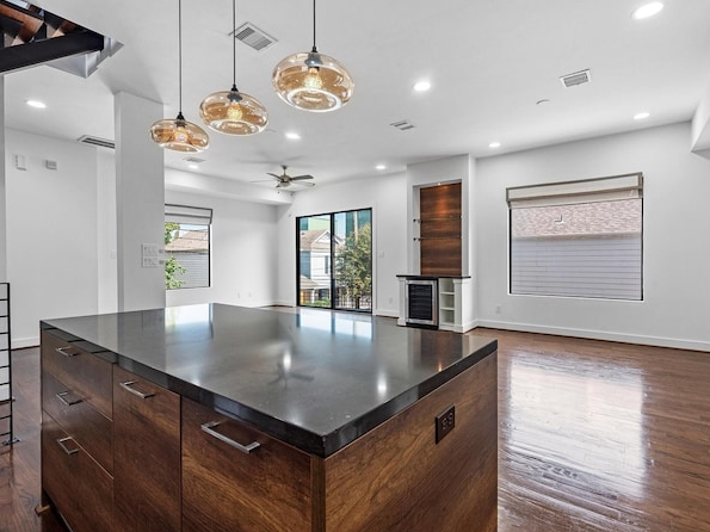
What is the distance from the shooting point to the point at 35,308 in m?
5.12

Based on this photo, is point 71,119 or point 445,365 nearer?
point 445,365

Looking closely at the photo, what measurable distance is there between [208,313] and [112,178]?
17.6ft

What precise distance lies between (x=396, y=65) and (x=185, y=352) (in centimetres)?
311

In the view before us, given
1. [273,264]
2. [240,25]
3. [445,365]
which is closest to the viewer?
[445,365]

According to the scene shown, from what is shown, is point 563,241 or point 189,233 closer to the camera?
point 563,241

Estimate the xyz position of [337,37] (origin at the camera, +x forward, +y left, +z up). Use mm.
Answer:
(2896, 143, 1829)

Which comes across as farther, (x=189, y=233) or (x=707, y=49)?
(x=189, y=233)

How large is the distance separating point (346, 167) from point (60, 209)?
4.62 meters

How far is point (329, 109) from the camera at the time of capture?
207 cm

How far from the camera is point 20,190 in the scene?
4987mm

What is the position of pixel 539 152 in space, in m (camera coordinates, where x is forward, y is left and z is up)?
(5.82, -2.95, 1.82)

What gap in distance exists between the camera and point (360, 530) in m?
0.74

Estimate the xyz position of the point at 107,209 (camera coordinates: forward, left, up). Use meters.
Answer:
(6.04, 4.08, 0.94)

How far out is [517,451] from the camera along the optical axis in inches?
93.4

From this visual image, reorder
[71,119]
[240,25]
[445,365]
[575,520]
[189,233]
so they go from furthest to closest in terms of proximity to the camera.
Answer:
[189,233] → [71,119] → [240,25] → [575,520] → [445,365]

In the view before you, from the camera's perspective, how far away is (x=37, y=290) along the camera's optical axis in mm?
5125

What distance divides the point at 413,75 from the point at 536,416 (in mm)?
3184

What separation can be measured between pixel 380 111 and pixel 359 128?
0.62 m

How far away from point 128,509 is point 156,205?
3.34m

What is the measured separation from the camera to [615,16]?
8.66 feet

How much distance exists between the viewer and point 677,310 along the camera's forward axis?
485 centimetres

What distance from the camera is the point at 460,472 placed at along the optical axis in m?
1.14
